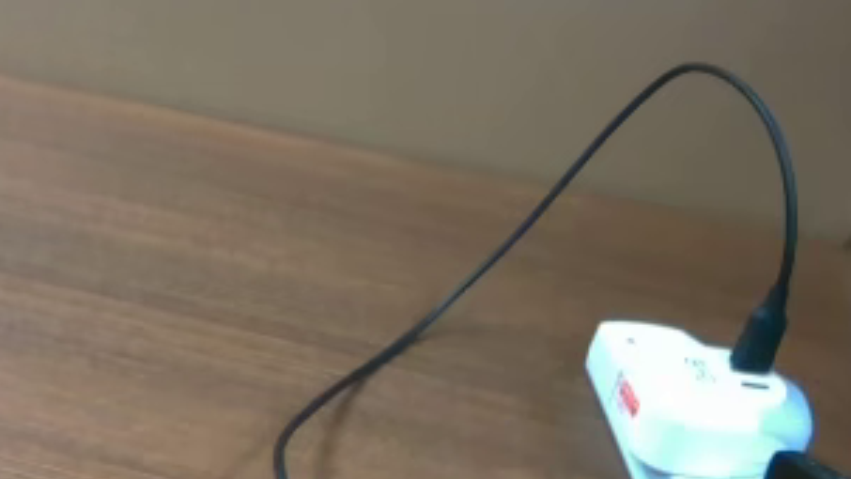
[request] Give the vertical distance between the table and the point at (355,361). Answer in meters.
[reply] 0.000
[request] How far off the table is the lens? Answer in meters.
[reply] 0.256
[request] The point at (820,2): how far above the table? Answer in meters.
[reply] 0.151
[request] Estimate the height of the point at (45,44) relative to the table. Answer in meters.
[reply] 0.027
